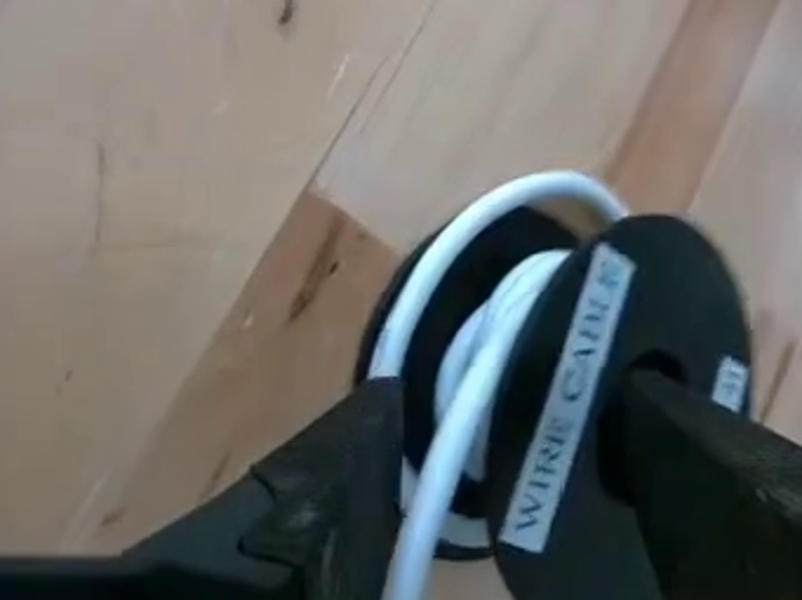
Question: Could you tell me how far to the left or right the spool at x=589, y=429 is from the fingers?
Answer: 12 millimeters to the right.

